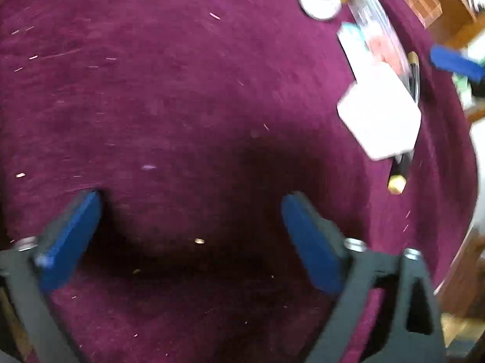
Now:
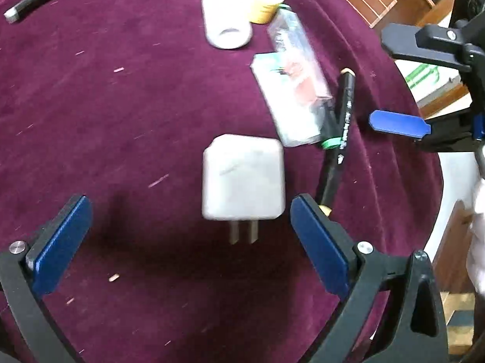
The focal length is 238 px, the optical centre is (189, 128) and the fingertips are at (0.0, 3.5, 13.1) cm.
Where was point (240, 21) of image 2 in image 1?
out of view
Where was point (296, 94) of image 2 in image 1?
[381, 69]
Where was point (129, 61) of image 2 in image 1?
[224, 10]
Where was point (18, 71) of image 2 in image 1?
[93, 7]
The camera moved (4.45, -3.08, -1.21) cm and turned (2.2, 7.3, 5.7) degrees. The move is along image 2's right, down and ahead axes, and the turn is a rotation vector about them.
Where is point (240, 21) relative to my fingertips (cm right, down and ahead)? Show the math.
Same point in image 1: out of view, so can't triangulate
Depth by eye ≈ 18.0 cm
Right of the camera ≈ 4.2 cm
Down from the camera ≈ -8.8 cm
From the fingertips = (right, down, depth) - fingertips = (4.2, -8.8, 18.0) - (0.0, 3.5, 13.1) = (4.2, -12.3, 4.9) cm
If I closed now, would that point be between the fingertips? no
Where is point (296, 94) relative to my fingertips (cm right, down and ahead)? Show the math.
Same point in image 1: (381, 69)
Lens distortion: too large to triangulate
Depth by eye ≈ 17.2 cm
Right of the camera ≈ 8.4 cm
Down from the camera ≈ -2.6 cm
From the fingertips = (right, down, depth) - fingertips = (8.4, -2.6, 17.2) - (0.0, 3.5, 13.1) = (8.4, -6.1, 4.1) cm
If I closed now, would that point be between the fingertips? no
